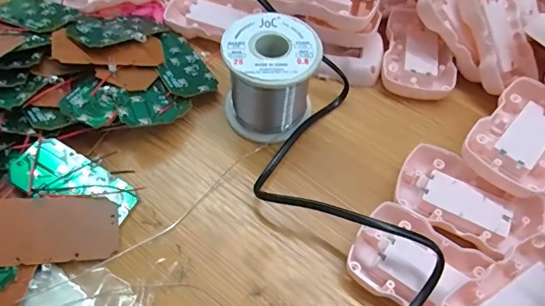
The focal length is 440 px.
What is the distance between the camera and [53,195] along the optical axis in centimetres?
26.3

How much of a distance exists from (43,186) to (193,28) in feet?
0.544

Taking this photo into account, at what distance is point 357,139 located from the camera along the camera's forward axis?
32.1 centimetres

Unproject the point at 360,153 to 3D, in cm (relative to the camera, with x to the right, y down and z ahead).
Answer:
(6.4, 0.0, 31.7)

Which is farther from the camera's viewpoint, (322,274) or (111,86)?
(111,86)

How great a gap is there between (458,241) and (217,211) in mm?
147

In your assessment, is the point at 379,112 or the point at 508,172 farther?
the point at 379,112

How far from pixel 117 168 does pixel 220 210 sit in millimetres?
76

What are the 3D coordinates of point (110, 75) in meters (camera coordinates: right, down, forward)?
(-0.112, -0.053, 0.302)

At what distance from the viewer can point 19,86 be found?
29.7 centimetres

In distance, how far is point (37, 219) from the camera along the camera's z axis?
253 millimetres

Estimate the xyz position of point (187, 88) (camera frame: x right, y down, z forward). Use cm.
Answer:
(-6.1, -4.7, 31.3)

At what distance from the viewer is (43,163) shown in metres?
0.272

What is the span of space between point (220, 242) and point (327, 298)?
7.1 centimetres

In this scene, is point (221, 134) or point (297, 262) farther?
point (221, 134)

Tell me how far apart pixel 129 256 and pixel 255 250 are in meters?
0.074

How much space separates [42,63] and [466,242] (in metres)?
0.304

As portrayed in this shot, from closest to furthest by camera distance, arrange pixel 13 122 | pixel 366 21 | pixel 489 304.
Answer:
pixel 489 304, pixel 13 122, pixel 366 21

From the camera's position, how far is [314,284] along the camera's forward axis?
25.6 cm

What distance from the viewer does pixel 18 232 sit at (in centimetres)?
24.7

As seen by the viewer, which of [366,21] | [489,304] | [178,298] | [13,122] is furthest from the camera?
[366,21]

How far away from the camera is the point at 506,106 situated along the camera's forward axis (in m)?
0.303

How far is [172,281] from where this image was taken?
252mm
